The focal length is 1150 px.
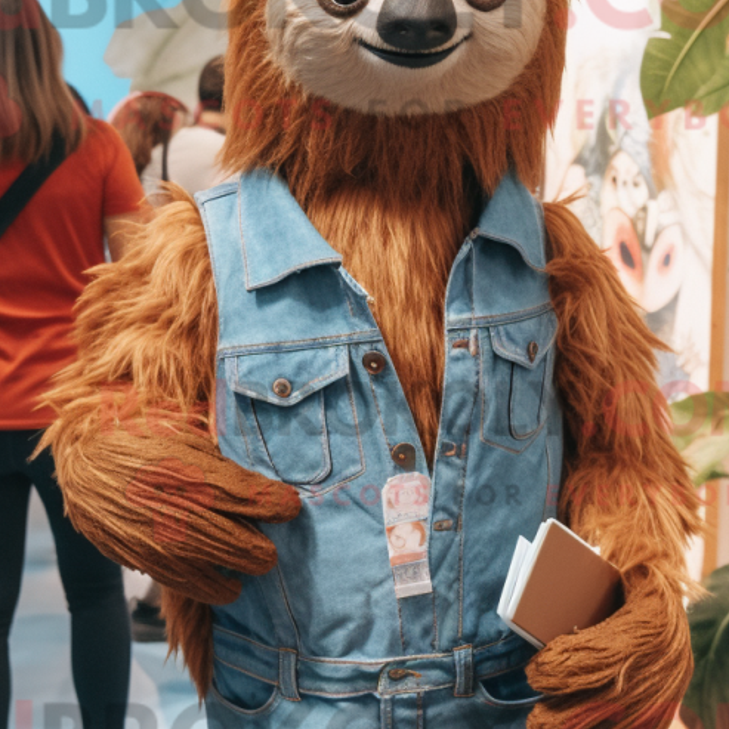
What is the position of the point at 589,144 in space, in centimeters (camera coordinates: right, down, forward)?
(58, -57, 301)

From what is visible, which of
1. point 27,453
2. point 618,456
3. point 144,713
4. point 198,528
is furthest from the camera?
point 144,713

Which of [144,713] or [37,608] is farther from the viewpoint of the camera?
[37,608]

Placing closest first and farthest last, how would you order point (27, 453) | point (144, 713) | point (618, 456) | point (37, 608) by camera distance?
point (618, 456), point (27, 453), point (144, 713), point (37, 608)

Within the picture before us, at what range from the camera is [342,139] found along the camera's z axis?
1.03 meters

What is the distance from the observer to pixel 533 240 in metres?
1.08

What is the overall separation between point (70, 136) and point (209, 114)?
1.01 metres

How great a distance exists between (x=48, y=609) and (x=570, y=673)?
254 cm

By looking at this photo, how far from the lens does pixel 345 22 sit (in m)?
0.98

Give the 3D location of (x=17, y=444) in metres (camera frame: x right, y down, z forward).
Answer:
(-0.55, 0.13, 1.83)

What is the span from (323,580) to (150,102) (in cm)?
236

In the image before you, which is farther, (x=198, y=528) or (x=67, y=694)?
(x=67, y=694)

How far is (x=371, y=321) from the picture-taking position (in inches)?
39.2

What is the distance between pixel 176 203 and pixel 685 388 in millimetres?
1936

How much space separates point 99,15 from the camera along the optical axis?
10.3ft

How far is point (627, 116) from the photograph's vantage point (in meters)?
2.87

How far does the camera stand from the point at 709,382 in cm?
272

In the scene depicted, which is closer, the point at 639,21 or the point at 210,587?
the point at 210,587

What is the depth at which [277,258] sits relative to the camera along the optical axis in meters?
1.00

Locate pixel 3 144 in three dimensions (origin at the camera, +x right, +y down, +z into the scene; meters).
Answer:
(-0.56, -0.34, 1.82)

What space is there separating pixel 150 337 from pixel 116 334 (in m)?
0.05

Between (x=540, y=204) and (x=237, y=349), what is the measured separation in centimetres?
35

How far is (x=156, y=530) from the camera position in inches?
36.7
